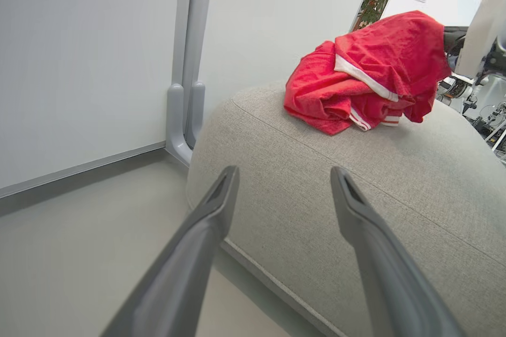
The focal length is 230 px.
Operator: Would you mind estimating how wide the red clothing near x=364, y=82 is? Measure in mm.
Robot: 142 mm
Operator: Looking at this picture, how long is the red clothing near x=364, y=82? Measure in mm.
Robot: 208 mm
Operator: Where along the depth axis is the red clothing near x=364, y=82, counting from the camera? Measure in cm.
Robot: 29.7 cm
